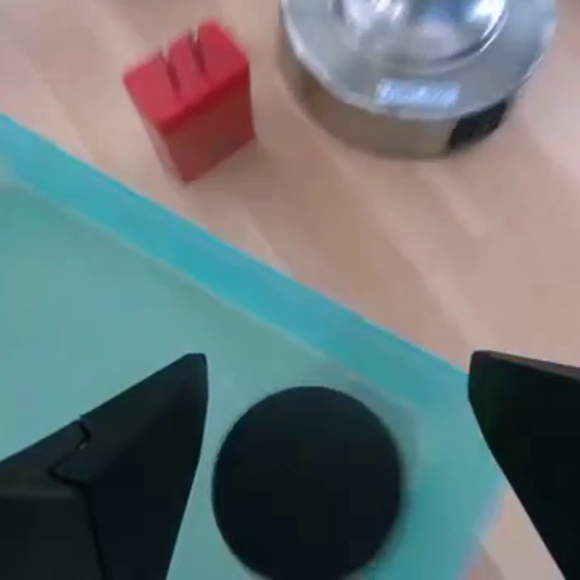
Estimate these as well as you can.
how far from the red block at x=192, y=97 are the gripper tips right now About 14 cm
